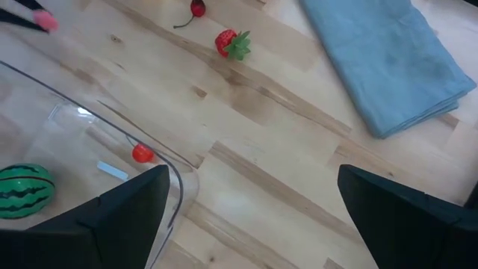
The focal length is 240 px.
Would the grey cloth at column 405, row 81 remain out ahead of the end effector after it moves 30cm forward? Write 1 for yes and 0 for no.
0
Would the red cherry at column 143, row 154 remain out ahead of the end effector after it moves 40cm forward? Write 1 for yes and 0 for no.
0
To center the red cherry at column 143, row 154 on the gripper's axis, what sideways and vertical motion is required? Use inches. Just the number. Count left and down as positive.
(4.9, 2.7)
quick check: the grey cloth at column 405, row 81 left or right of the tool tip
right
